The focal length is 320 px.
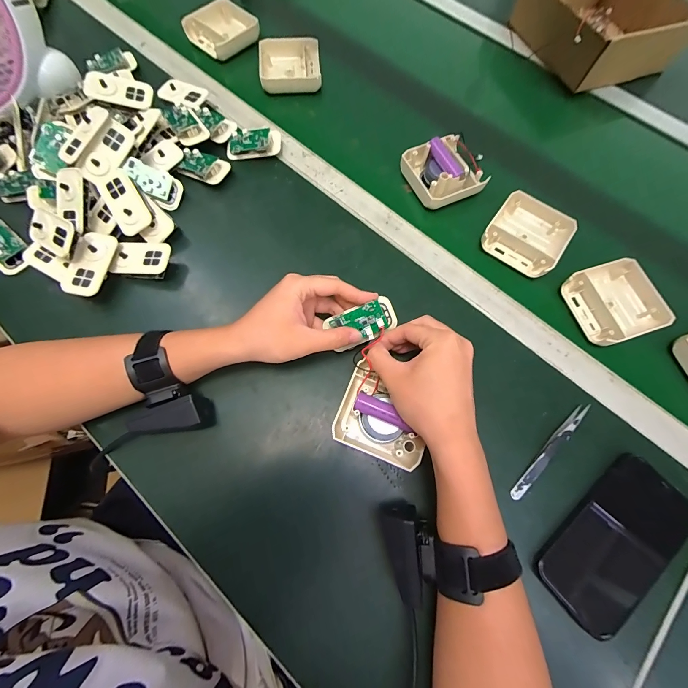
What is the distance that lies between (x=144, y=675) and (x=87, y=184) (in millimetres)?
476

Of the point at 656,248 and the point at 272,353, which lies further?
the point at 656,248

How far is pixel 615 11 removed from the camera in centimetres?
55.5

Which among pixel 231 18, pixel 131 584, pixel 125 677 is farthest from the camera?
pixel 231 18

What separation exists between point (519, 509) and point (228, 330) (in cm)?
33.5

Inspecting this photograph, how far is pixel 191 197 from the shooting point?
423mm

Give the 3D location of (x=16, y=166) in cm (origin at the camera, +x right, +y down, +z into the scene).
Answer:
(-42.3, -22.9, 41.2)

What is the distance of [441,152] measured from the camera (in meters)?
0.421

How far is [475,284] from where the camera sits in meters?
0.394

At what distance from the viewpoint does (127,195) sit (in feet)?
1.255

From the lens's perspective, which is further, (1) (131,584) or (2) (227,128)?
(2) (227,128)

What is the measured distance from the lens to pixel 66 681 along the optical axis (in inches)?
7.56

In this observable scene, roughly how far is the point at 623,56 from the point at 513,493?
63.7cm

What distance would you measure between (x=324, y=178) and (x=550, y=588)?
0.525 m

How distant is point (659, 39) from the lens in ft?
1.508

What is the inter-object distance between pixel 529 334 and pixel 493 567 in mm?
252

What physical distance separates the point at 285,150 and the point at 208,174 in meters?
0.115

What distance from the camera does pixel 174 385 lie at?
31.3 cm

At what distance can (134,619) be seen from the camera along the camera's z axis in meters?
0.267

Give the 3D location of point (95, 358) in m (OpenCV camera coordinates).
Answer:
(-0.235, 0.013, 0.301)

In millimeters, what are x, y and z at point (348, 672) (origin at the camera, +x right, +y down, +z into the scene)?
(4, 287, 278)

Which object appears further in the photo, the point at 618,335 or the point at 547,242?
the point at 547,242

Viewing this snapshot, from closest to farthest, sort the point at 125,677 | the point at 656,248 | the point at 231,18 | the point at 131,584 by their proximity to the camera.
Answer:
the point at 125,677, the point at 131,584, the point at 656,248, the point at 231,18
